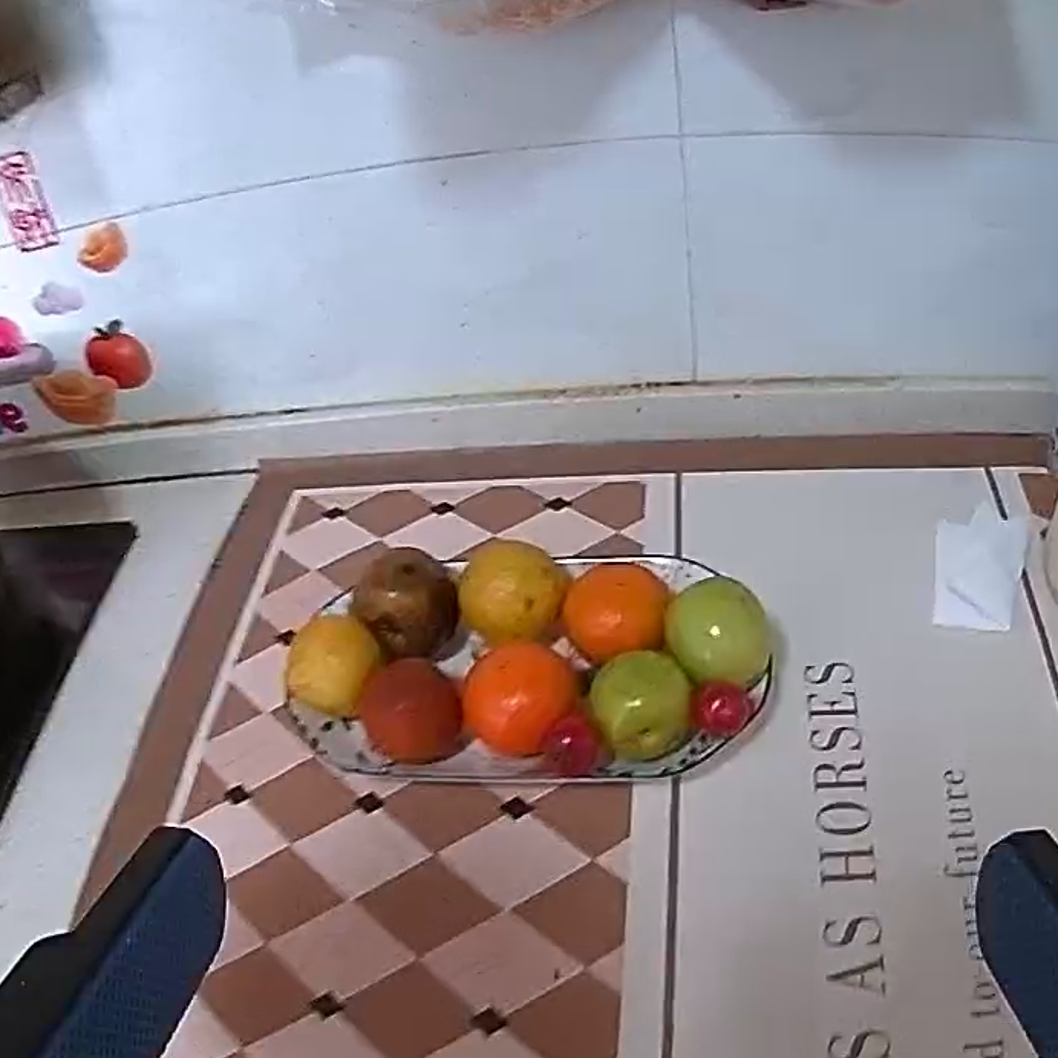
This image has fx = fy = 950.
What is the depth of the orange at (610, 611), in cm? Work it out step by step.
Physical size ≈ 6.2 cm
Edges: (562, 624), (670, 596)
Size in the image = √((670 - 562)² + (624 - 596)²) = 112 px
Distance = focal length · physical size / size in the image = 950 · 6.2 / 112 = 52.6 cm
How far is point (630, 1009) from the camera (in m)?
0.411
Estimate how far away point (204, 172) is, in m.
0.560
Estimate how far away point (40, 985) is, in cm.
7.8
